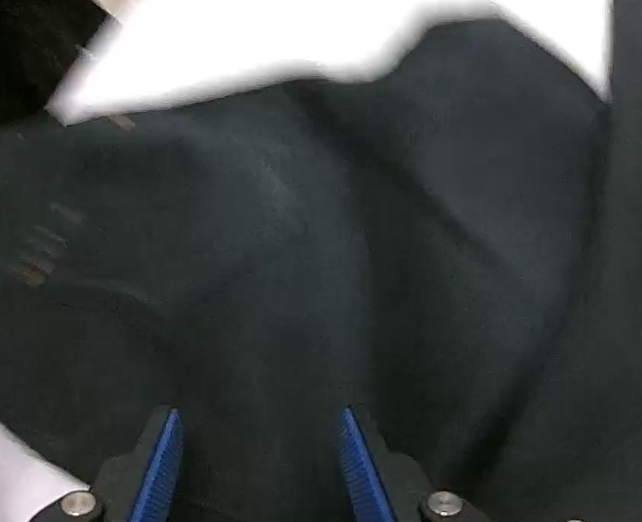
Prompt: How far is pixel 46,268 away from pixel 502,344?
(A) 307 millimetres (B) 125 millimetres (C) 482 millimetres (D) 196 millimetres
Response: D

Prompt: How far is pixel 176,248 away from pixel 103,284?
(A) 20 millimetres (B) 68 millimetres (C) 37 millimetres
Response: C

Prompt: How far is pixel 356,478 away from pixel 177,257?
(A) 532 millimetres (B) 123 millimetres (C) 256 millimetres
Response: B

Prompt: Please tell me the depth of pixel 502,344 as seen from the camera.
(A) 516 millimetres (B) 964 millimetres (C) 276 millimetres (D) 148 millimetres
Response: D

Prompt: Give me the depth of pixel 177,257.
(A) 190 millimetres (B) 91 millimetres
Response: A

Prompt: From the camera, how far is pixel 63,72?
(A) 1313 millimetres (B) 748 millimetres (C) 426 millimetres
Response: B

